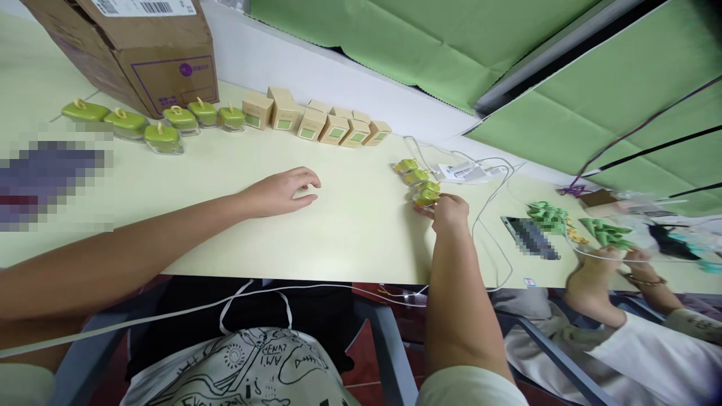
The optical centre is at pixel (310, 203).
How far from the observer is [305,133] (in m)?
0.431

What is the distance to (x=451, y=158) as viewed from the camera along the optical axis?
658mm

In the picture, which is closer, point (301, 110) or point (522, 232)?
point (301, 110)

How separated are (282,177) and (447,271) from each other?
0.350 m

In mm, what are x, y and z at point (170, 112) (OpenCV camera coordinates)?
(-242, -208, 308)

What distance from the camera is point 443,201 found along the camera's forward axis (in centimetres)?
37.5

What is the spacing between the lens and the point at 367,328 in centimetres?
42.9

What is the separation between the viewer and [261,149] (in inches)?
15.96

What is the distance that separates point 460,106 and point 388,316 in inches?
31.88

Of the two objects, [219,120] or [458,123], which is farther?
[458,123]

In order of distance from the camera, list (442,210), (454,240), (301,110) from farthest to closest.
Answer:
1. (301,110)
2. (442,210)
3. (454,240)

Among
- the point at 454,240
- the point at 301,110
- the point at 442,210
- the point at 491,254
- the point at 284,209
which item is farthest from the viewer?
the point at 491,254

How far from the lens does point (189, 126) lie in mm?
331

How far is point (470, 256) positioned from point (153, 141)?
1.915 feet

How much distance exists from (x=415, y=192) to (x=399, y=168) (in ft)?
0.313

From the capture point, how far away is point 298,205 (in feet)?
0.961

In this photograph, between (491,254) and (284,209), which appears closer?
(284,209)

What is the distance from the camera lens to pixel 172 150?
0.310 metres

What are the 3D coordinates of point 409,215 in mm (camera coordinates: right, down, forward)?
(239, 37, 433)

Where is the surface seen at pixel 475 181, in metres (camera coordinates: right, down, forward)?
(0.517, -0.092, 0.561)

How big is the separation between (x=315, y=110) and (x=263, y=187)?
1.005 feet

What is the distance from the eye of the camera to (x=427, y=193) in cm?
42.0

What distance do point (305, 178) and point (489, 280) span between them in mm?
538
